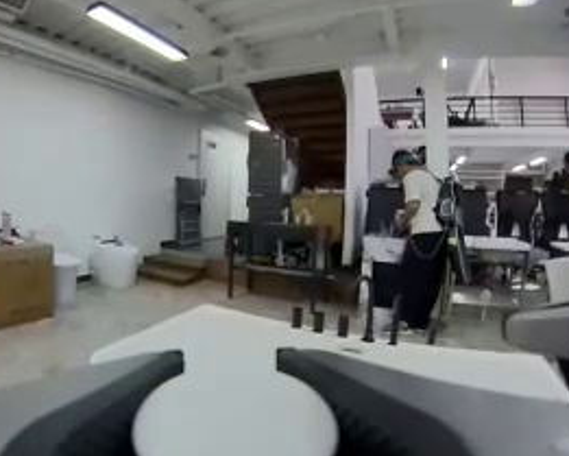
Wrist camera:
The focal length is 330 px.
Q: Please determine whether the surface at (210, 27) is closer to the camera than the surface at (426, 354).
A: No.
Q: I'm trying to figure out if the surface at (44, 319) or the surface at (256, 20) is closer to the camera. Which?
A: The surface at (44, 319).
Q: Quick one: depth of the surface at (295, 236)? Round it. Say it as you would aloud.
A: Three hundred twenty-five centimetres.
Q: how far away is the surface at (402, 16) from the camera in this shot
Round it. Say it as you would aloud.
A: Two hundred seventy-four centimetres.
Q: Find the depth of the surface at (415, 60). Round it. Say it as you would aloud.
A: Three hundred fourteen centimetres.
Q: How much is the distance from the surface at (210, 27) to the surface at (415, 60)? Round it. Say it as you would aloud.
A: Two hundred thirteen centimetres.
